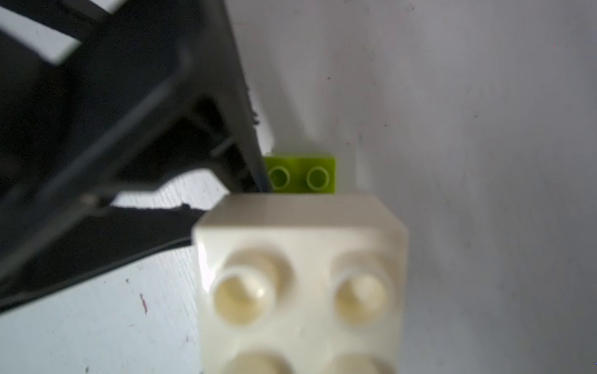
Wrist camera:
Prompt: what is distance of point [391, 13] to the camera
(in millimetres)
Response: It's 135 mm away.

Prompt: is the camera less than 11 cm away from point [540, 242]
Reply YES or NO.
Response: NO

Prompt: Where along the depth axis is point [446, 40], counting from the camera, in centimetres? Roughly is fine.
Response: It's roughly 14 cm from the lens.

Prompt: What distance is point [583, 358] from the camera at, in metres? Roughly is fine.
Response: Somewhere near 0.15 m.

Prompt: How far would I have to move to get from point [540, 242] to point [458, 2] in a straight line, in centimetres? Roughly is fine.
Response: Around 12 cm.

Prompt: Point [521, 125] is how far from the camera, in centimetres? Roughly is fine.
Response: Depth: 14 cm.

